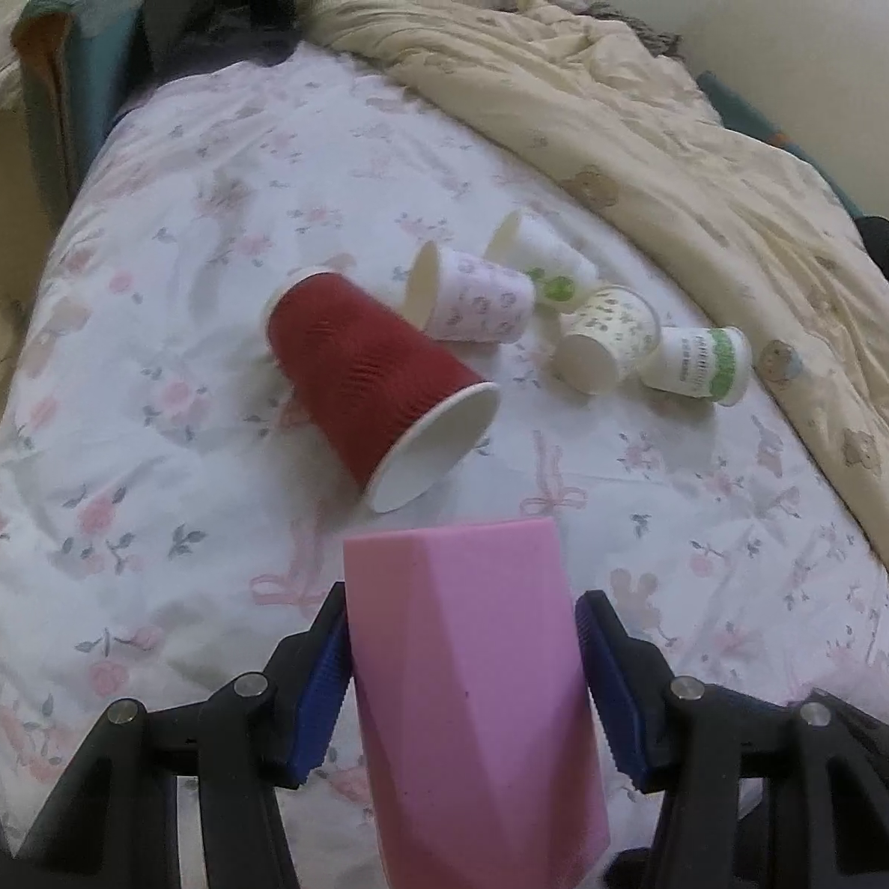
Query: Which half of the photo would you search to find the green-and-white cup lettered PAPERCUPS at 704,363, right or left?
Result: Right.
Query: Towing the red paper cup at 400,410 and the green-and-white cup lettered PAPERCUPS away from the lens together, is the red paper cup at 400,410 the trailing one?
Result: Yes.
Query: Were the two exactly the same model, which would appear bigger in this gripper's view, the pink hexagonal cup at 466,660 or the green-and-white cup lettered PAPERCUPS?
Result: The pink hexagonal cup.
Query: Moving the green-and-white cup lettered PAPERCUPS which way, right or left, would make it more off-centre in the picture?
Result: Right.
